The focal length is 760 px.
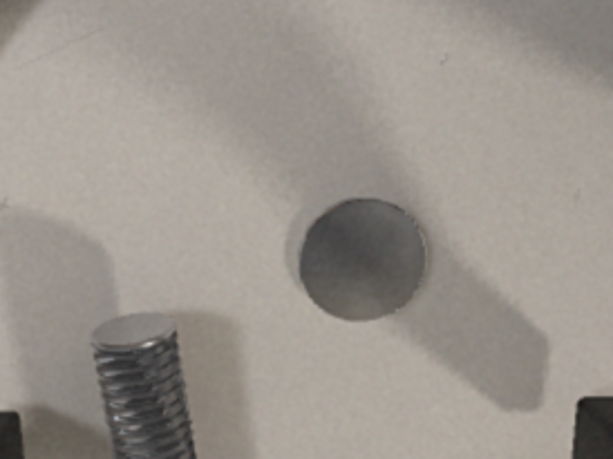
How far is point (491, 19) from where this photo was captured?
10.8 centimetres

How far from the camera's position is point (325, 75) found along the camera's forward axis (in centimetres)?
10.7

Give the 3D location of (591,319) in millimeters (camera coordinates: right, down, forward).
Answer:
(44, 14, 122)

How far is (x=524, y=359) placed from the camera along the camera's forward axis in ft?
0.403

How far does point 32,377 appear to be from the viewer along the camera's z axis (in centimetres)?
11.2

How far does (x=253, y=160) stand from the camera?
10.9 centimetres

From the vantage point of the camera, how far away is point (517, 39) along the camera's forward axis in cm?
10.9

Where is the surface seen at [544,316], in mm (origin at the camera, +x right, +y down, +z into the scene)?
(36, 13, 121)

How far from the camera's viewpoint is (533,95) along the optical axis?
0.112 m

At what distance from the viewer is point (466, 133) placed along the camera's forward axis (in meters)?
0.112
